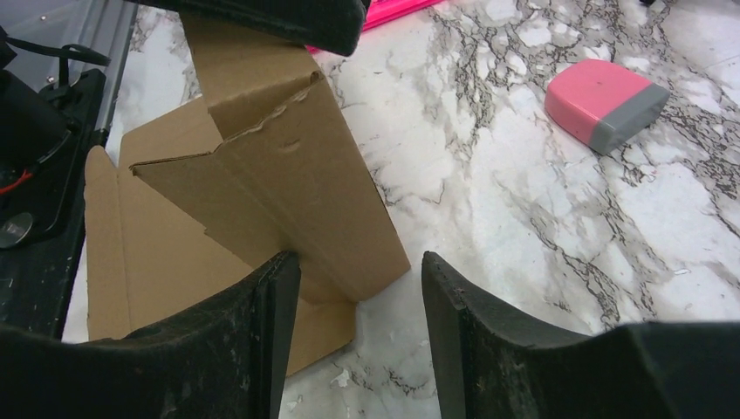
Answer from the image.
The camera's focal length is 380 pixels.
Q: Would a small pan to the left move the cardboard at [237, 185] closer to the edge of the picture?
A: no
Q: If you cut the picture in two and binned the half without the part of the cardboard at [237, 185], which half, right or left, did you bin?
A: right
Q: Of the two upright gridlines in a rule-of-thirds overlay, which one, right or left, is more distant from the pink eraser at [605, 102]?
A: left
